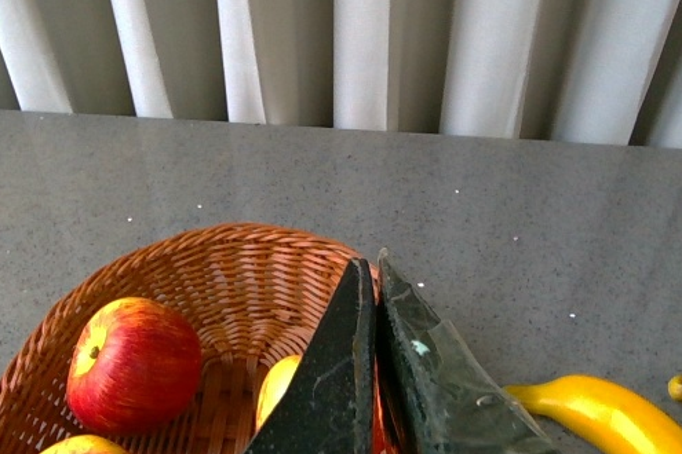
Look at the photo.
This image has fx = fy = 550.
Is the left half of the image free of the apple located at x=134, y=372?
No.
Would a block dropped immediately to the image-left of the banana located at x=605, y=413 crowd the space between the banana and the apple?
Yes.
